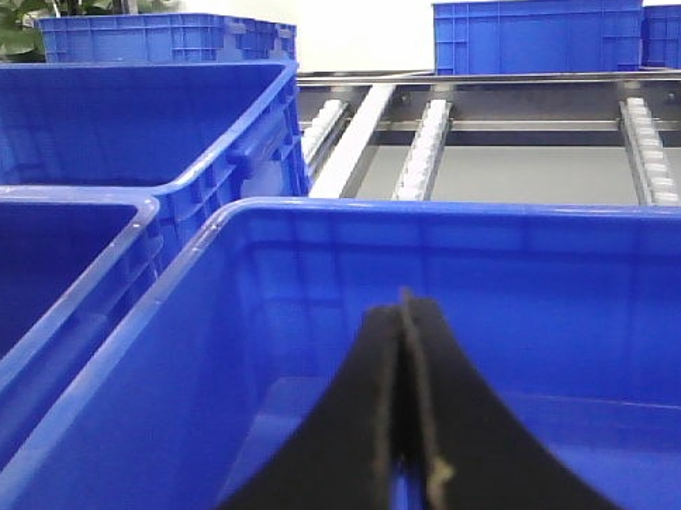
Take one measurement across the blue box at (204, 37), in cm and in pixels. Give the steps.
Actual size ≈ 64.9 cm
Edge pixels: (44, 37), (294, 37)
Size in pixels = 294 − 44 = 250 px
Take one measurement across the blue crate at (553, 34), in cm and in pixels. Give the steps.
Actual size ≈ 41.9 cm
Edge pixels: (435, 40), (639, 32)
Size in pixels = √((639 − 435)² + (40 − 32)²) = 204 px
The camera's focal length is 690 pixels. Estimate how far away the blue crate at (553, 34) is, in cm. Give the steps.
Depth = focal length × actual size / size in pixels = 690 × 41.9 / 204 = 141.7 cm
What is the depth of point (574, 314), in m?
0.479
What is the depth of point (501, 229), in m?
0.460
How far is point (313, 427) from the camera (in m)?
0.078
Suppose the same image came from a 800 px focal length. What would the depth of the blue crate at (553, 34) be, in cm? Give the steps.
Depth = focal length × actual size / size in pixels = 800 × 41.9 / 204 = 164.3 cm
